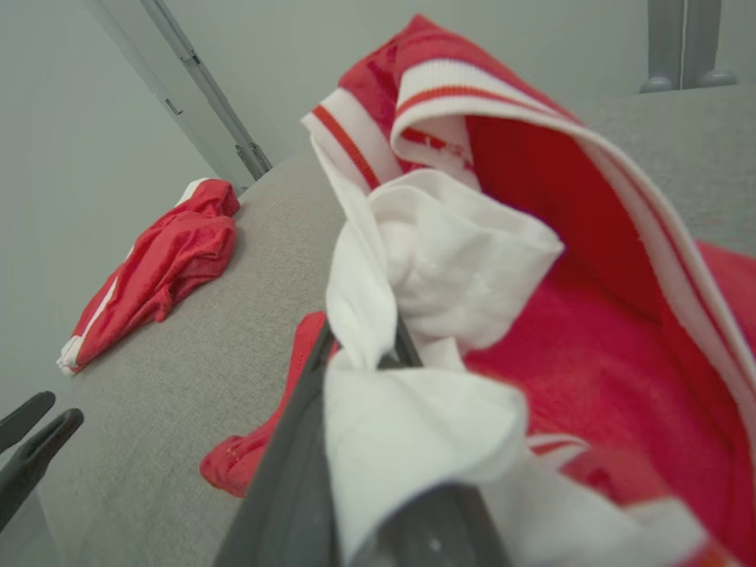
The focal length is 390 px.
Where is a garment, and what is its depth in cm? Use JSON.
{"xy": [181, 250], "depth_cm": 35.0}
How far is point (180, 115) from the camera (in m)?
0.829
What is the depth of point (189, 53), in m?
1.006
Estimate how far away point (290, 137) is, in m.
1.040
